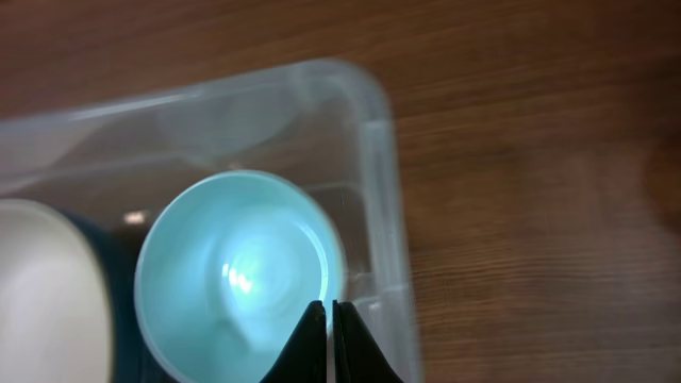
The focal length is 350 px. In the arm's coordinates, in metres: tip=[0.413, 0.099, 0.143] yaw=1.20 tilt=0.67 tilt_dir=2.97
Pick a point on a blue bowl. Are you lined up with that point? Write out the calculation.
Blue bowl: at (242, 260)
Going straight down, the gripper lands at: (372, 287)
Error right in the image ≈ -0.086 m
Error up in the image ≈ 0.019 m
Image right, in the arm's axes = (cos(yaw), sin(yaw)) = (cos(1.20), sin(1.20)) = (0.362, 0.932)
Image up, in the arm's axes = (-sin(yaw), cos(yaw)) = (-0.932, 0.362)
Move = error right * image right + error up * image up = -0.086 * (0.362, 0.932) + 0.019 * (-0.932, 0.362) = (-0.049, -0.073) m
Target = tip + move = (0.413, 0.099) + (-0.049, -0.073) = (0.364, 0.026) m
Distance to move = sqrt((-0.049)^2 + (-0.073)^2) = 0.088 m
Lined up (within 0.02 m)? 0.088 >= 0.02, so no
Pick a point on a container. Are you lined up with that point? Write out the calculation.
Container: at (102, 160)
Going straight down, the gripper lands at: (372, 287)
Error right in the image ≈ -0.237 m
Error up in the image ≈ 0.107 m
Image right, in the arm's axes = (cos(yaw), sin(yaw)) = (cos(1.20), sin(1.20)) = (0.362, 0.932)
Image up, in the arm's axes = (-sin(yaw), cos(yaw)) = (-0.932, 0.362)
Move = error right * image right + error up * image up = -0.237 * (0.362, 0.932) + 0.107 * (-0.932, 0.362) = (-0.186, -0.182) m
Target = tip + move = (0.413, 0.099) + (-0.186, -0.182) = (0.227, -0.083) m
Distance to move = sqrt((-0.186)^2 + (-0.182)^2) = 0.260 m
Lined up (within 0.02 m)? 0.260 >= 0.02, so no
